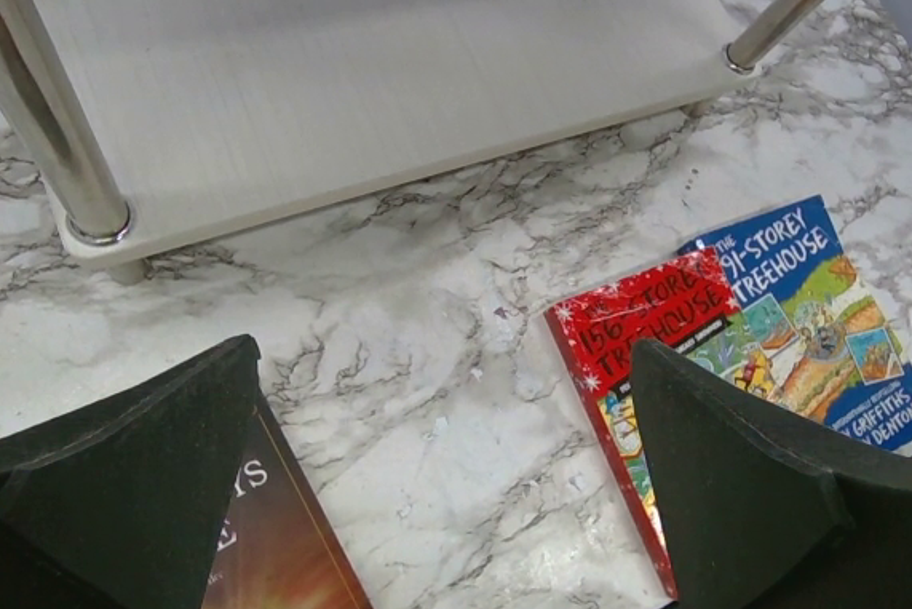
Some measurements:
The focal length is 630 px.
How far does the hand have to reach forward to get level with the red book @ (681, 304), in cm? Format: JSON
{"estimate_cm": 18.4}
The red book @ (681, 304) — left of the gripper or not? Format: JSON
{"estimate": false}
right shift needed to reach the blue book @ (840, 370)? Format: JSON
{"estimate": true}
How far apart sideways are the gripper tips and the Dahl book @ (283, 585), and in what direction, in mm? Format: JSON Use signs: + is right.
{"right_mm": -91}
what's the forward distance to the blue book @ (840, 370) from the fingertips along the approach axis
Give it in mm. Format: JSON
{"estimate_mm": 161}
